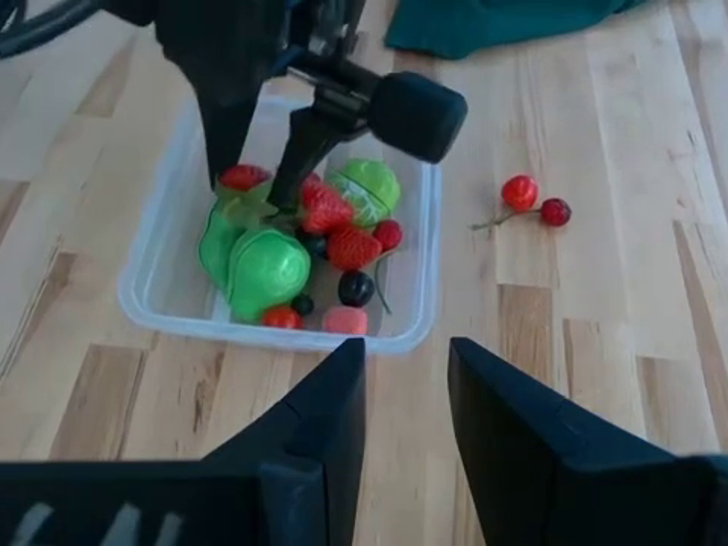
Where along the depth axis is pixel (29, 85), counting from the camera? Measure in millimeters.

429 mm

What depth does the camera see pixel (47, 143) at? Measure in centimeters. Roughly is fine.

40 cm

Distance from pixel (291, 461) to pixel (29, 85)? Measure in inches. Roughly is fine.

20 in

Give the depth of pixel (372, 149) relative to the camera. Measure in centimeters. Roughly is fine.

40 cm

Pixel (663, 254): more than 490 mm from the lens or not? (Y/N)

N

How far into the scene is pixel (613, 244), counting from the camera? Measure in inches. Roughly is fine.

14 in

